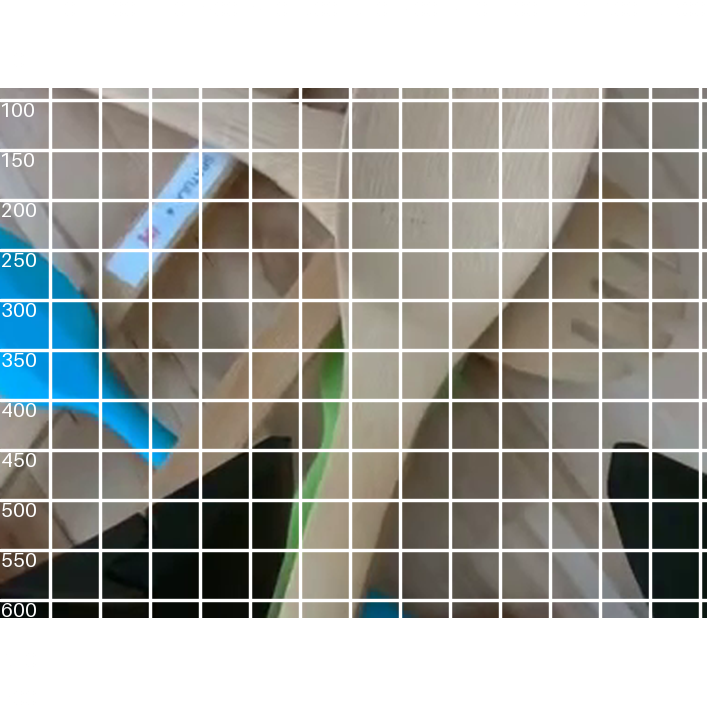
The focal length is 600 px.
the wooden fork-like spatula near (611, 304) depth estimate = 6 inches
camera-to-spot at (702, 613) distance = 3 inches
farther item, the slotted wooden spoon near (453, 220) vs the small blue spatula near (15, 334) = the small blue spatula
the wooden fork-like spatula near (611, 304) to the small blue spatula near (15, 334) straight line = 6 inches
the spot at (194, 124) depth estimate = 7 inches
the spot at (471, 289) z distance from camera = 6 inches
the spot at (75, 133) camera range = 8 inches
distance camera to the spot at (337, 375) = 7 inches
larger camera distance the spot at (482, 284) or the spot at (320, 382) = the spot at (320, 382)
